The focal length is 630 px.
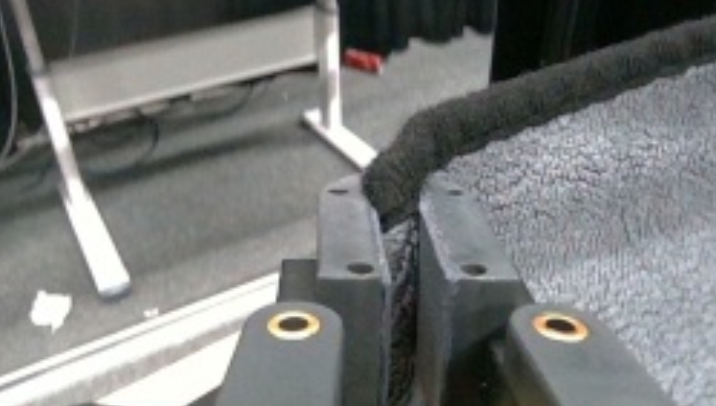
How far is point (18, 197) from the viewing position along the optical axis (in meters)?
1.62

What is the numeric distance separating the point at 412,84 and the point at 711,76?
2092 millimetres

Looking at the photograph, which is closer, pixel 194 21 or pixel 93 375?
pixel 93 375

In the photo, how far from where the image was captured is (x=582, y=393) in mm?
59

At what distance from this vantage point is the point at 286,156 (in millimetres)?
1778

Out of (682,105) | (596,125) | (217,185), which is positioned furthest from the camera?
(217,185)

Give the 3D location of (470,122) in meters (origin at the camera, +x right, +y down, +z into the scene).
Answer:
(0.018, -0.013, 0.105)

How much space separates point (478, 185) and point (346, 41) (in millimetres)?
2252

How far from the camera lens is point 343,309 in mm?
76

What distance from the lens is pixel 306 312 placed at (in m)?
0.07

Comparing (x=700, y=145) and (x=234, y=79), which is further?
(x=234, y=79)

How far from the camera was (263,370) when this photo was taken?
0.200 ft

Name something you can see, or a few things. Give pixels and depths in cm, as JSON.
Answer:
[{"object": "towel", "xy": [694, 249], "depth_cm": 12.9}]

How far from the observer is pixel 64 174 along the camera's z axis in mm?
1461

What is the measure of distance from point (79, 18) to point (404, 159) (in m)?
1.79

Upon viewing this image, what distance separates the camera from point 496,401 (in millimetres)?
75

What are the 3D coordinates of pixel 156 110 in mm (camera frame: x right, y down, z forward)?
(-653, -298, 1986)

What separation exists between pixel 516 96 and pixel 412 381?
0.05 m
